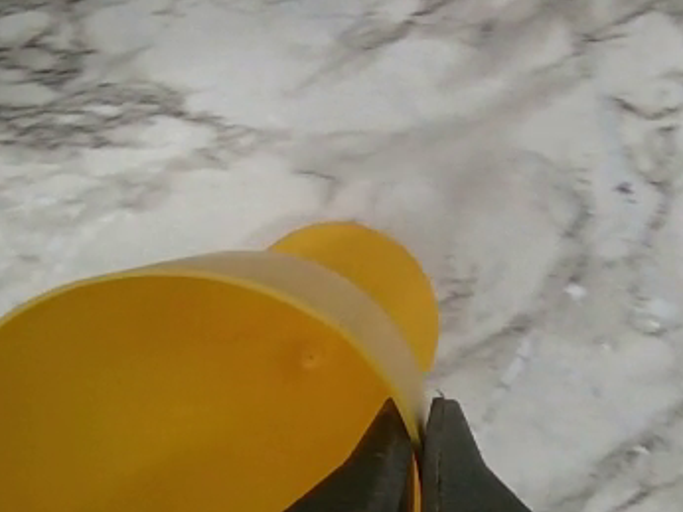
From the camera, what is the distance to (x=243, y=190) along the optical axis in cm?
30.6

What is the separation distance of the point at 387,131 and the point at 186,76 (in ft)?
0.252

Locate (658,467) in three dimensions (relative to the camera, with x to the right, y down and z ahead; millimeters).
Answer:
(138, 92, 318)

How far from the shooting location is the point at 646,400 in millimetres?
315

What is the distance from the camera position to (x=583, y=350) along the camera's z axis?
1.028 feet

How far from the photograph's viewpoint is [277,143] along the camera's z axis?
305 millimetres

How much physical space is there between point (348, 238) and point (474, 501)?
21.2 centimetres

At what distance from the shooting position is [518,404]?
1.032ft

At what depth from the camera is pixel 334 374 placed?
182 millimetres

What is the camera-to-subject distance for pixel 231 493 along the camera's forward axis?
0.176 metres

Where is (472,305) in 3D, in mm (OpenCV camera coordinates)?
(54, 20, 311)

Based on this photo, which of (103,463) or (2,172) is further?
(2,172)

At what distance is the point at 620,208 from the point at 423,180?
3.26 inches

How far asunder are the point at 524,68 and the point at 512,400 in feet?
0.441

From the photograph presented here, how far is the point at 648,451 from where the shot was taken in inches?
12.49

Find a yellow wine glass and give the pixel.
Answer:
(158,427)

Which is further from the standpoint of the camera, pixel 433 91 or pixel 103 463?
pixel 433 91

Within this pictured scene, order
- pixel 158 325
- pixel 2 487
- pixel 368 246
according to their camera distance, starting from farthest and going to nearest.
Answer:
pixel 368 246
pixel 158 325
pixel 2 487
